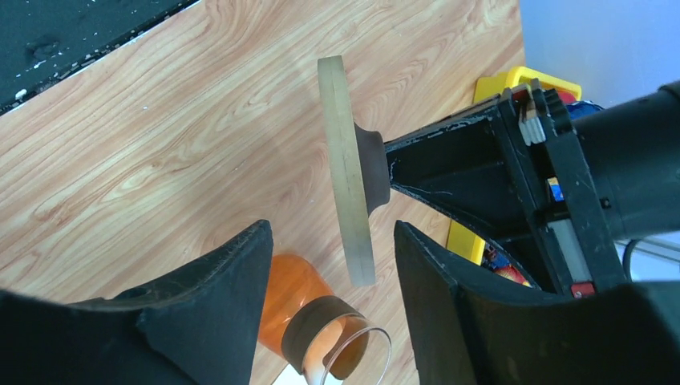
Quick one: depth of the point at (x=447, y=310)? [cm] From the viewpoint of this photo, the point at (x=447, y=310) is 8.1 centimetres away.
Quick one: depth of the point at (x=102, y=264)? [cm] From the viewpoint of this photo, the point at (x=102, y=264) is 24.8 centimetres away.
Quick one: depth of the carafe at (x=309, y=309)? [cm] From the viewpoint of this photo, the carafe at (x=309, y=309) is 27.8 centimetres away.
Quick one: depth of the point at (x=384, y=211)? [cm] From the viewpoint of this photo, the point at (x=384, y=211) is 42.9 centimetres away.
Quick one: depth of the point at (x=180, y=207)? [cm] From the viewpoint of this photo, the point at (x=180, y=207) is 27.3 centimetres away.
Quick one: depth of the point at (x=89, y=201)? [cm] From the viewpoint of this photo, the point at (x=89, y=201) is 23.4 centimetres away.
